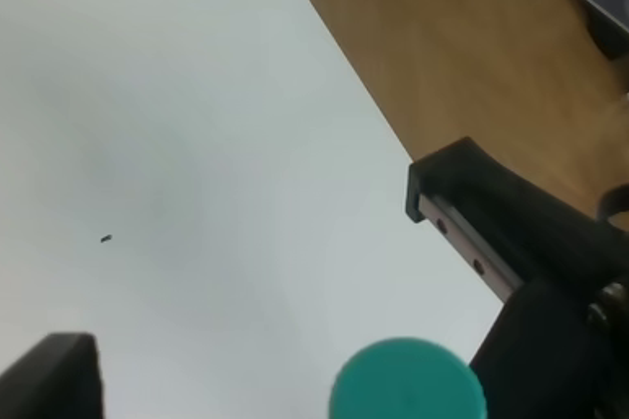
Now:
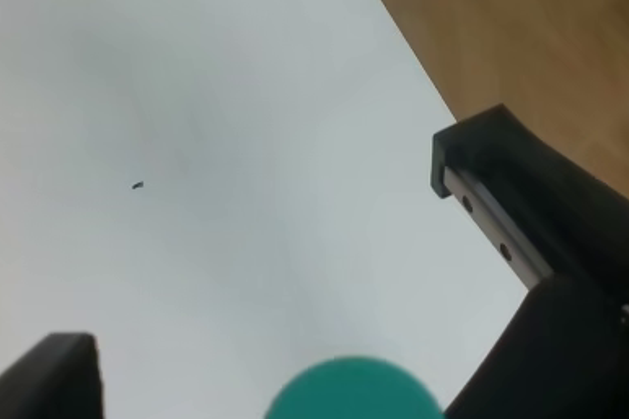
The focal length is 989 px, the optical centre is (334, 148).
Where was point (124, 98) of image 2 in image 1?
[94, 153]
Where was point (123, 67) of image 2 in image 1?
[92, 123]
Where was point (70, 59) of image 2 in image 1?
[41, 116]
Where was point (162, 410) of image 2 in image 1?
out of view
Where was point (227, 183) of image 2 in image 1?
[195, 234]
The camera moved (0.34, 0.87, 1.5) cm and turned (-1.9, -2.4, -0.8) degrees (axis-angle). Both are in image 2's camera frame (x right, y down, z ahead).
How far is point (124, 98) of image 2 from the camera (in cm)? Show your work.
Match in image 1: (94, 153)
Lens distortion: small
With the camera's turn undone = (94, 153) rotated by (1.9, 2.4, 0.8) degrees = (138, 117)
Parallax in y = 117 - 98 = 19 px
Pixels from centre = 117 - 148 = -31 px
Depth = (focal length · move down - pixels from centre · move ahead) / parallax = (989 · 0.87 - (-31) · 1.5) / 19 = (860.43 - (-46.5)) / 19 = 906.93 / 19 = 47.7 cm
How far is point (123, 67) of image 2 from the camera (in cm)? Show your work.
Match in image 1: (92, 123)
Lens distortion: small
With the camera's turn undone = (92, 123) rotated by (1.9, 2.4, 0.8) degrees = (136, 87)
Parallax in y = 87 - 67 = 20 px
Pixels from centre = 87 - 148 = -61 px
Depth = (focal length · move down - pixels from centre · move ahead) / parallax = (989 · 0.87 - (-61) · 1.5) / 20 = (860.43 - (-91.5)) / 20 = 951.93 / 20 = 47.6 cm
